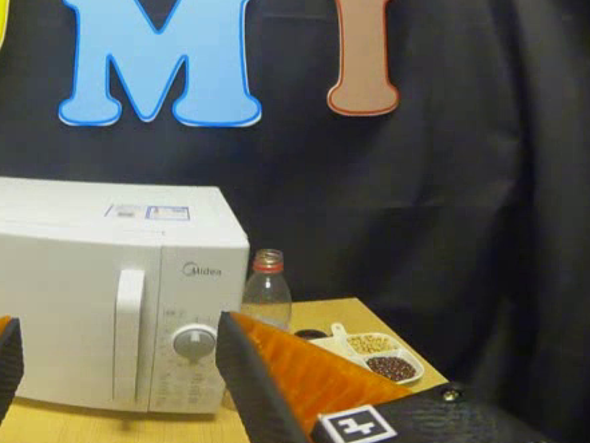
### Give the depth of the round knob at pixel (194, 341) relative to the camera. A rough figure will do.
38 cm

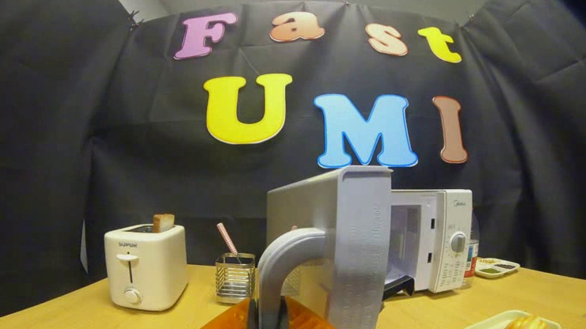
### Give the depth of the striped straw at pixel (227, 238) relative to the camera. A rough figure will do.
54 cm

